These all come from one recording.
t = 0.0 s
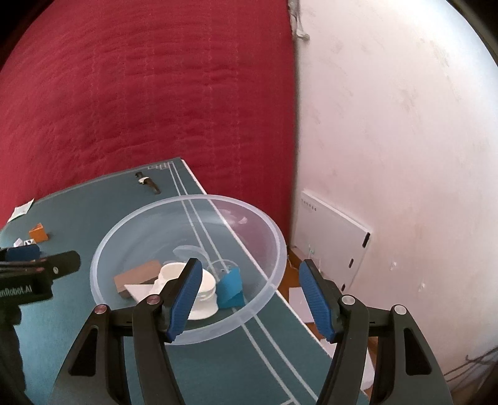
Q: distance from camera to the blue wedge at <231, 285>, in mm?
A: 166
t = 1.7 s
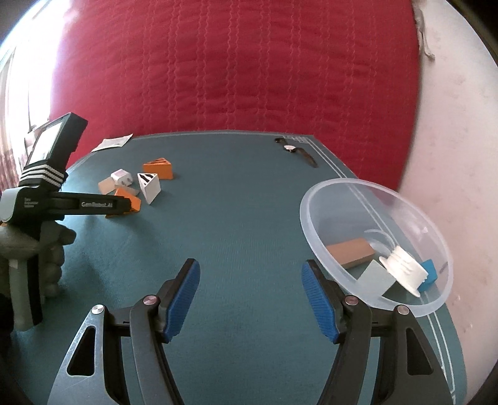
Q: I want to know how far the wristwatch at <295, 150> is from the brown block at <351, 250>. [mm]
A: 320
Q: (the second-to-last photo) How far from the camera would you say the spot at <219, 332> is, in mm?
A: 119
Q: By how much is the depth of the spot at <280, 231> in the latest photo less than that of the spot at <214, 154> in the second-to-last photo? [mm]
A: 460
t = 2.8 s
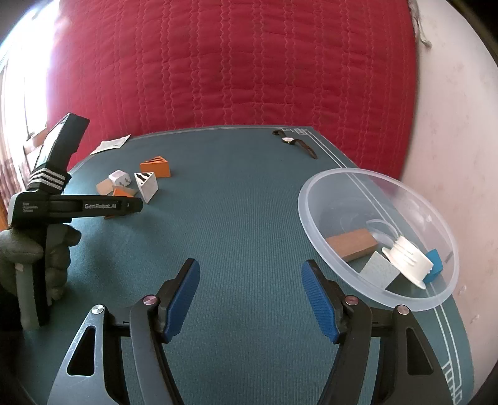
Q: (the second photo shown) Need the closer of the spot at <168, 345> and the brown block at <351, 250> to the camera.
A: spot at <168, 345>
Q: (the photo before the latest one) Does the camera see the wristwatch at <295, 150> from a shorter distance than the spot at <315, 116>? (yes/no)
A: yes
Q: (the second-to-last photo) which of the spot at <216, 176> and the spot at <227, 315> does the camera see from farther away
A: spot at <216, 176>
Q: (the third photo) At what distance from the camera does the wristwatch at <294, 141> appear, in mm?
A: 425
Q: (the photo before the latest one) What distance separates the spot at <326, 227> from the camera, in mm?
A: 227
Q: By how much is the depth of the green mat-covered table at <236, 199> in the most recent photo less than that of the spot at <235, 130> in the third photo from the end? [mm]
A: 420
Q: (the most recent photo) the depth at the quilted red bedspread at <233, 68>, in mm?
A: 478
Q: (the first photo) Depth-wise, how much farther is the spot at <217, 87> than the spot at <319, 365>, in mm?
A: 455
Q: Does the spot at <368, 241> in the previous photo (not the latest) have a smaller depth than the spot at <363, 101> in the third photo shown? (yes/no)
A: yes
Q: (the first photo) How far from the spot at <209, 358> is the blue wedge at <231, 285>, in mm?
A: 71
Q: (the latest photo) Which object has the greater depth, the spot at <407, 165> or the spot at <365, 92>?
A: spot at <407, 165>
